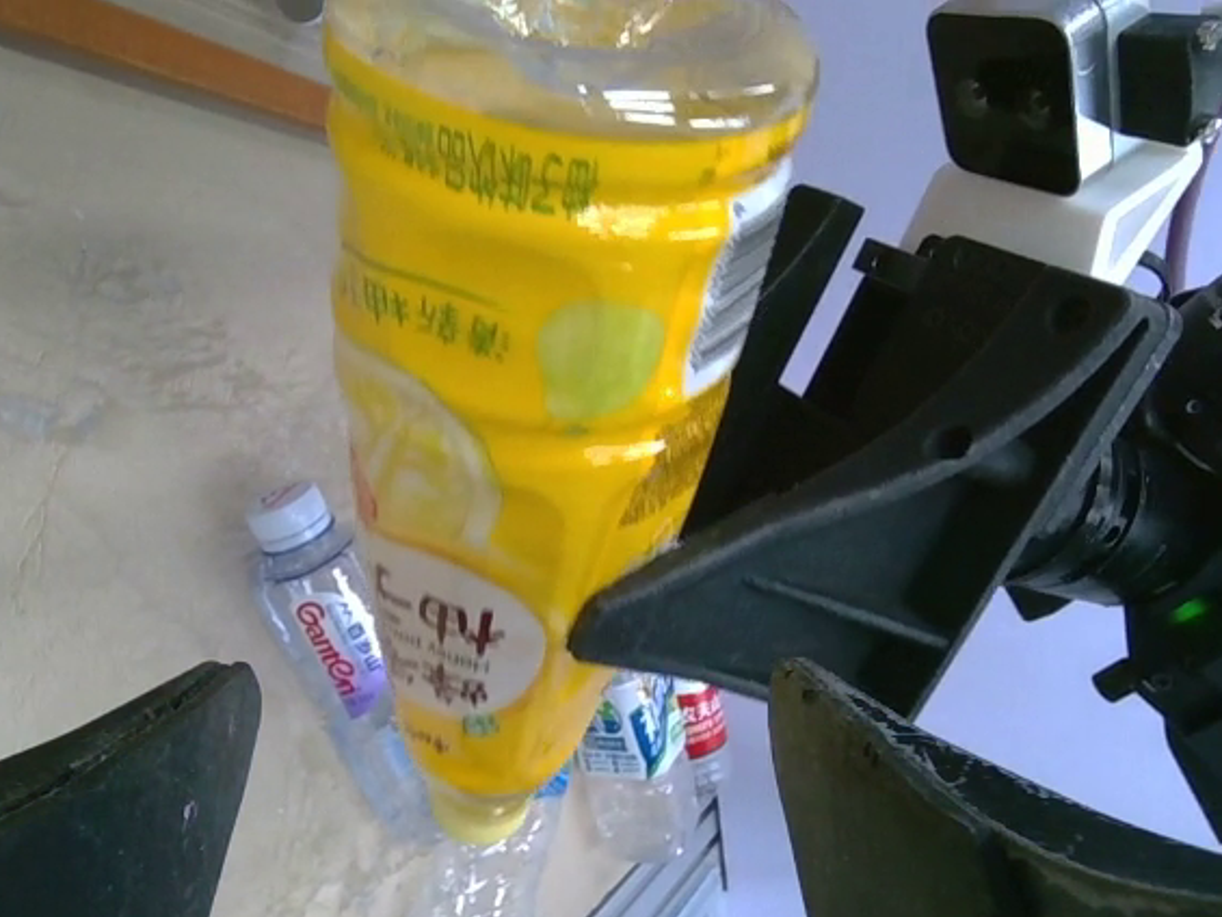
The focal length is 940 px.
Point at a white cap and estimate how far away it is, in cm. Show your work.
Pixel: (290, 515)
Endpoints: (254, 531), (326, 502)
Apparent span = √((326 − 254)² + (531 − 502)²) = 78 px
Physical span ≈ 3.1 cm
Distance = focal length × physical span / apparent span = 940 × 3.1 / 78 = 37.4 cm
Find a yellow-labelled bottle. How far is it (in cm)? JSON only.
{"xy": [565, 128], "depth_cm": 11.0}
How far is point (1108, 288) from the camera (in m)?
0.174
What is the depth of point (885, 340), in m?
0.234
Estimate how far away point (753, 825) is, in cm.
80.8
